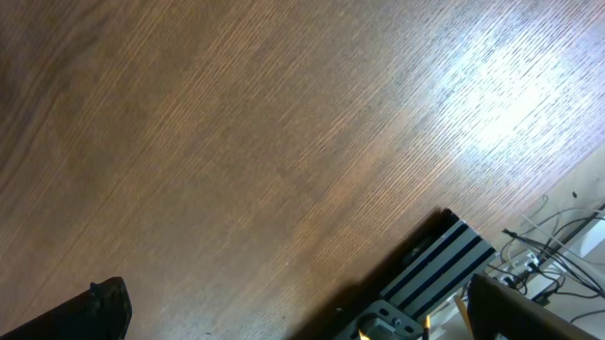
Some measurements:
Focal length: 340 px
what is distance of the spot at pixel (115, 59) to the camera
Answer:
Looks like 25.3 cm.
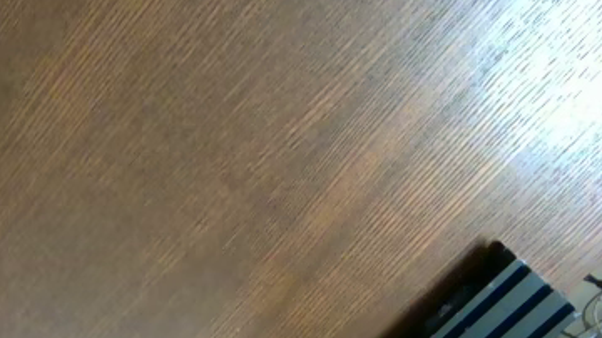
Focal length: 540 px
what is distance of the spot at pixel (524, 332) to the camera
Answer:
Looks like 31.2 cm.
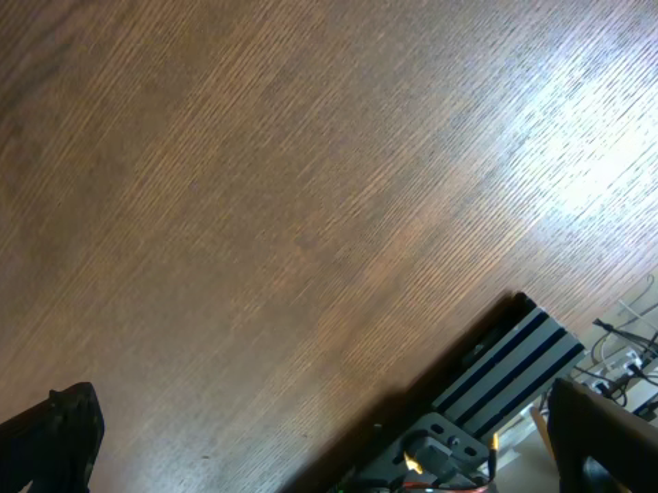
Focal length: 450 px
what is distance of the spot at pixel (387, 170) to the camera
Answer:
Looks like 27.8 cm.
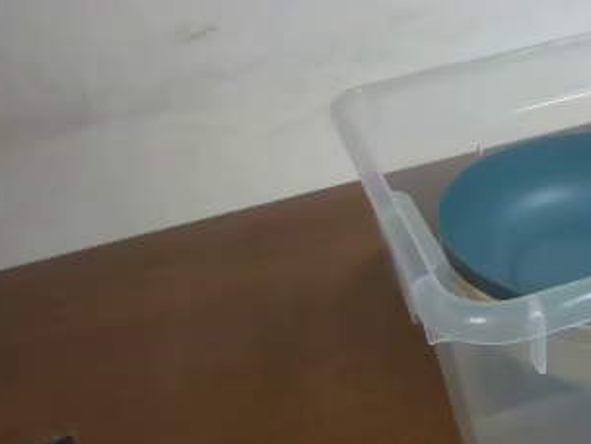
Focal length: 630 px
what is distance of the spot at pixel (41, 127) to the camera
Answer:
Looks like 60.3 cm.
